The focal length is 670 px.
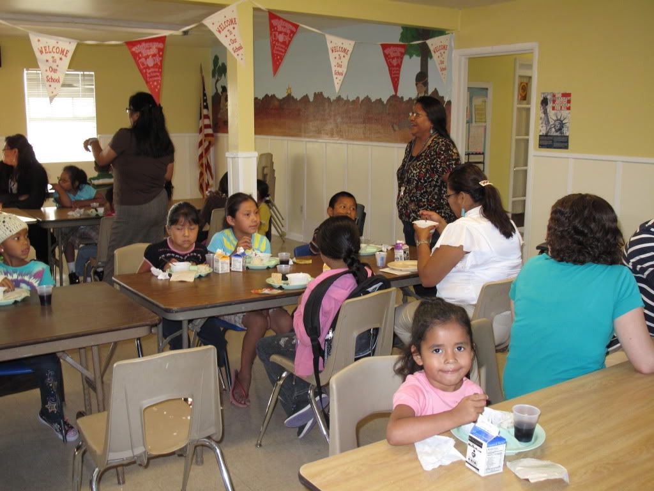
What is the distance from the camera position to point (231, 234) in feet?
13.4

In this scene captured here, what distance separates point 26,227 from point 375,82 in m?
4.94

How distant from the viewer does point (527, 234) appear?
6.09 metres

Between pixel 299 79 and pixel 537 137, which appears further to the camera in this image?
pixel 299 79

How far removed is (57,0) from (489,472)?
5.99 meters

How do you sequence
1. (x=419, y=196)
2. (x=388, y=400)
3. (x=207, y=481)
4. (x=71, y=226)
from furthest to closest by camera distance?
1. (x=71, y=226)
2. (x=419, y=196)
3. (x=207, y=481)
4. (x=388, y=400)

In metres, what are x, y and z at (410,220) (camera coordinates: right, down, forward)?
(0.62, -0.19, 4.94)

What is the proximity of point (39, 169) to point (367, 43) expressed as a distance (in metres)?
3.63

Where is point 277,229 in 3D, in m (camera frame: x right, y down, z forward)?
(-0.62, -0.20, 8.38)

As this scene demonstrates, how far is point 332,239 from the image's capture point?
9.77 feet

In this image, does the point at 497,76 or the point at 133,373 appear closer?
the point at 133,373

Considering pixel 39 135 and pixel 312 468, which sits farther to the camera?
pixel 39 135

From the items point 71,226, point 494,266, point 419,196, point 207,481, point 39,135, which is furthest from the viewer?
point 39,135

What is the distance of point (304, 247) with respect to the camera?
432 centimetres

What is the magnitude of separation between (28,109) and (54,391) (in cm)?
748

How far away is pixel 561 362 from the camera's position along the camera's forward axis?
2.21 m

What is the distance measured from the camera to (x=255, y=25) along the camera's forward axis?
7941mm

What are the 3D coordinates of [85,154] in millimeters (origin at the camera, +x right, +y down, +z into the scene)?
(-3663, -1379, 10102)

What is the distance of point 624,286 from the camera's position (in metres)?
2.11

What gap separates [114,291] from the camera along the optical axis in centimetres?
321

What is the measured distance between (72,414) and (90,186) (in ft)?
11.2

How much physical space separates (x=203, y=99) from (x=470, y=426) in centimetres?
960

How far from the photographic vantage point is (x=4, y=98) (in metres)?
9.22
